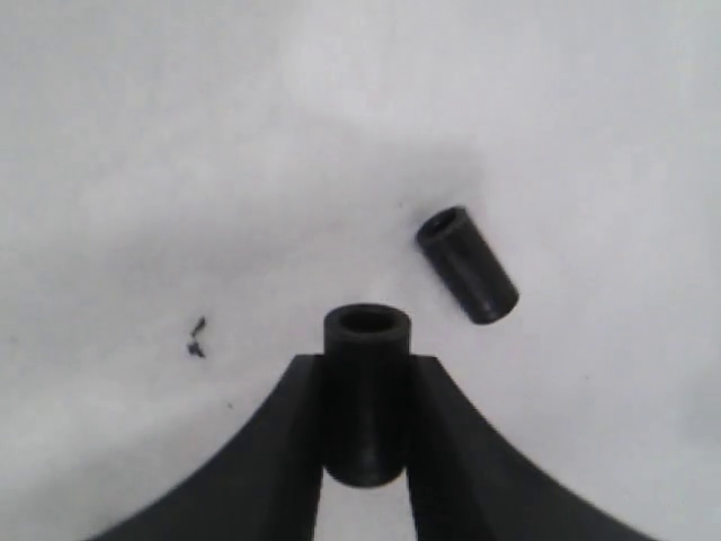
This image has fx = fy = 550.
Question: What is the true length of the loose sleeve, not its size in pixels?
Answer: 4.4 cm or so.

Question: Any idea how wide the loose sleeve is?
Answer: Around 2.0 cm, I'd say.

Question: What depth does the camera see the loose sleeve at?
Answer: Roughly 19.3 cm from the viewpoint.

